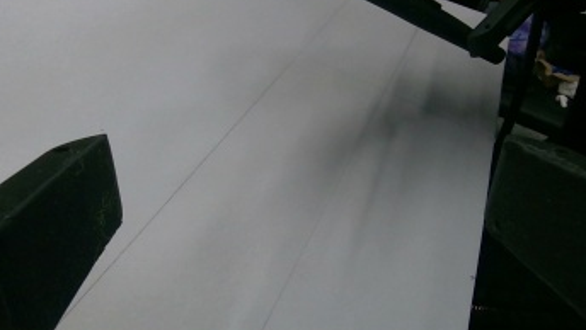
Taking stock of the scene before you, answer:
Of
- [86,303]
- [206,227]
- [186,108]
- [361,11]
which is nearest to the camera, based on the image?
[86,303]

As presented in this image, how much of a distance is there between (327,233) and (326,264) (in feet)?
0.07

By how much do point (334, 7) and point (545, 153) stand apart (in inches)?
16.46

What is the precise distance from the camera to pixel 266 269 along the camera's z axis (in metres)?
0.22

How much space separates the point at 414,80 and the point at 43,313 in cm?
37.9

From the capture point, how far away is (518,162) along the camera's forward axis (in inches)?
3.17

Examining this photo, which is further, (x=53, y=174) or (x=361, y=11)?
(x=361, y=11)

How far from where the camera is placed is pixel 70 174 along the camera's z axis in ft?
0.23

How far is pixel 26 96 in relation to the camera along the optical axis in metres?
0.27

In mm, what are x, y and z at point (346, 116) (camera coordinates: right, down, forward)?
(46, -42, 327)

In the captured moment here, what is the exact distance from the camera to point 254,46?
14.49 inches

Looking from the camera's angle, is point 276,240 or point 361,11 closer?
point 276,240

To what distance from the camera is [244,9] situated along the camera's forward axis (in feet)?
1.34

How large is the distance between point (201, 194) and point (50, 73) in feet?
0.56

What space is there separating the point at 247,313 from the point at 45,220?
160 millimetres

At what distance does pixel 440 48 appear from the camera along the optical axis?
1.430 ft

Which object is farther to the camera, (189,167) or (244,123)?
(244,123)

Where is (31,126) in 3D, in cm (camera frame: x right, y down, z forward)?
(-18.6, -2.7, 25.5)

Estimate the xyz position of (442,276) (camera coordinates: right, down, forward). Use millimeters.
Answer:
(97, 73, 243)

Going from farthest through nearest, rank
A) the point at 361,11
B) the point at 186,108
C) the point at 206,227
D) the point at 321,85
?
the point at 361,11 → the point at 321,85 → the point at 186,108 → the point at 206,227

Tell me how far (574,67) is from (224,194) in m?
0.34

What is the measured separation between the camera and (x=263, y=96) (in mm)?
323

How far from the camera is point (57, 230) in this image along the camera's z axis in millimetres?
65
